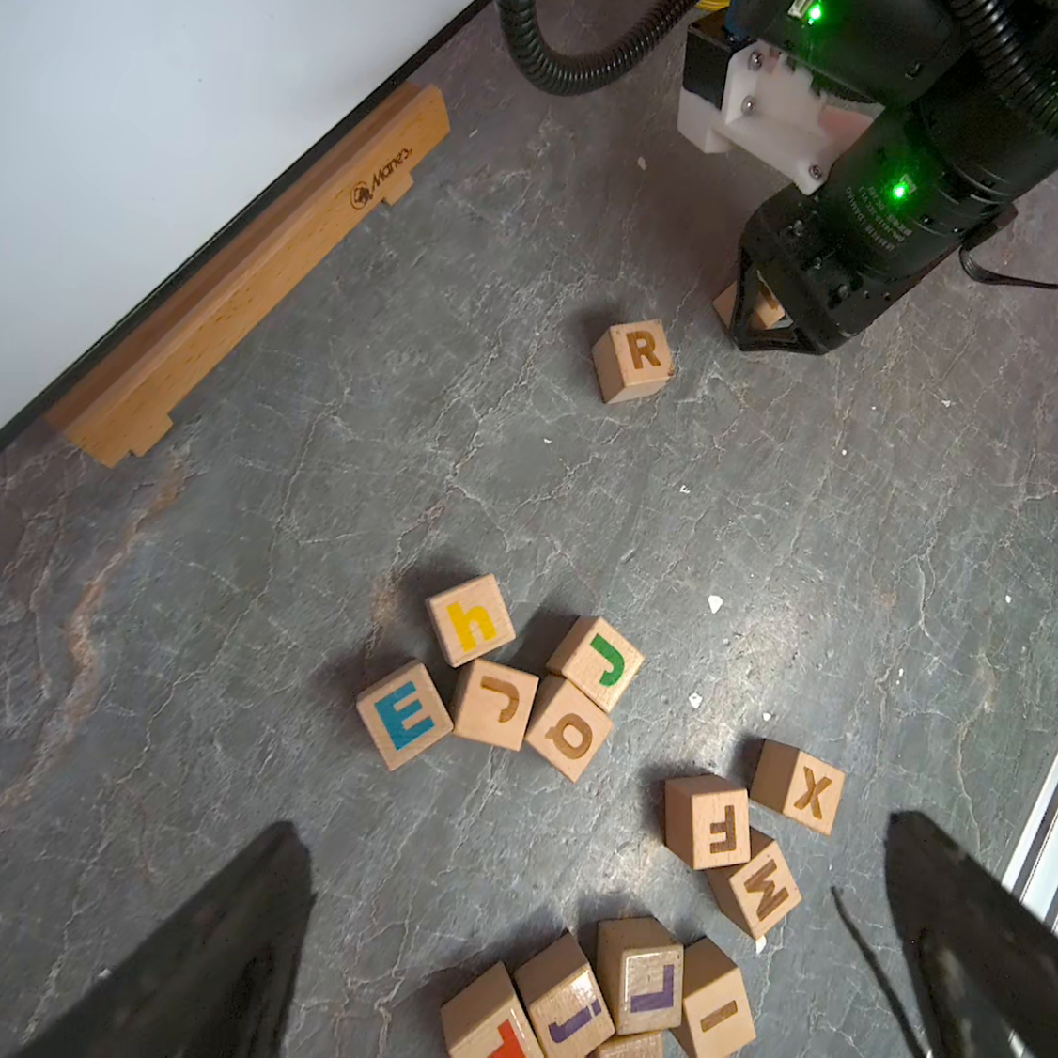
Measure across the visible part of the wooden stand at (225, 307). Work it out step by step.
True span ≈ 18.8 cm
Edges: (80, 447), (443, 99)
Apparent span = √((443 − 80)² + (447 − 99)²) = 503 px
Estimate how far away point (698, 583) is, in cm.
34.0
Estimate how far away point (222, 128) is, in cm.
22.1
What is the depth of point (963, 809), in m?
0.374
